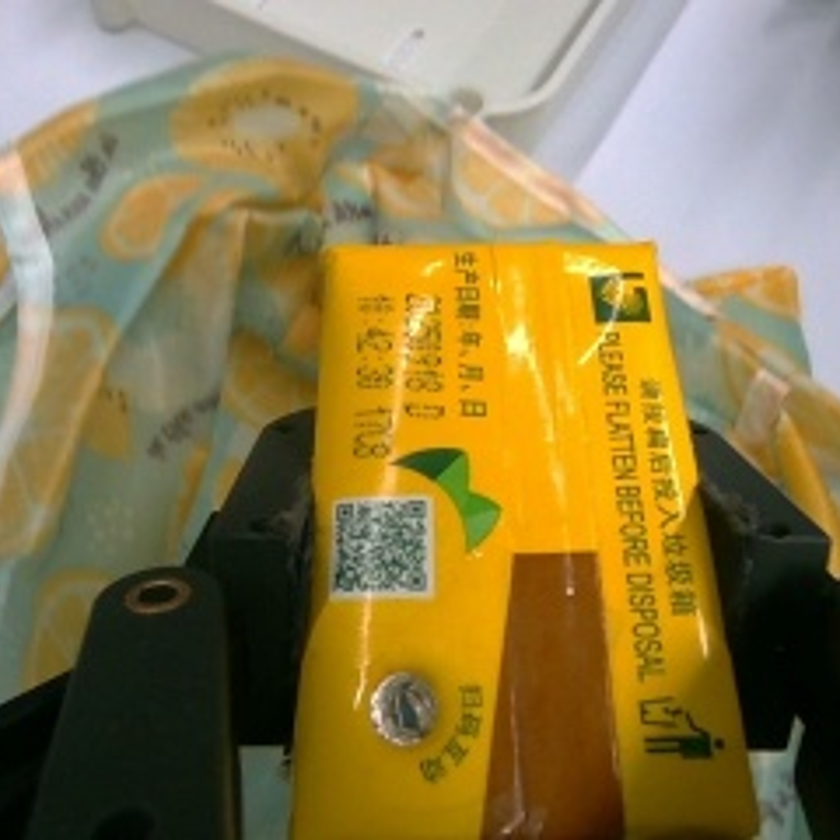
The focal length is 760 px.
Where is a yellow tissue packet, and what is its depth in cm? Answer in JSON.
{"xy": [516, 694], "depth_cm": 7.0}
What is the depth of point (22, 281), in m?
0.15
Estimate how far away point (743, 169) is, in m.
0.29
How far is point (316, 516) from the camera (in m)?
0.08
